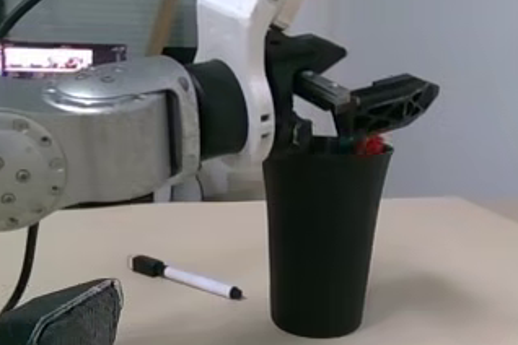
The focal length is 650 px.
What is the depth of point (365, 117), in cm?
33.7
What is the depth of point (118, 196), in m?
0.282
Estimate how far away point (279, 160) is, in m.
0.356
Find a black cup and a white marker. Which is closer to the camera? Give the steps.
Black cup: pixel (323, 192), depth: about 35.5 cm
White marker: pixel (145, 266), depth: about 48.8 cm
Depths: 35.5 < 48.8
Answer: black cup
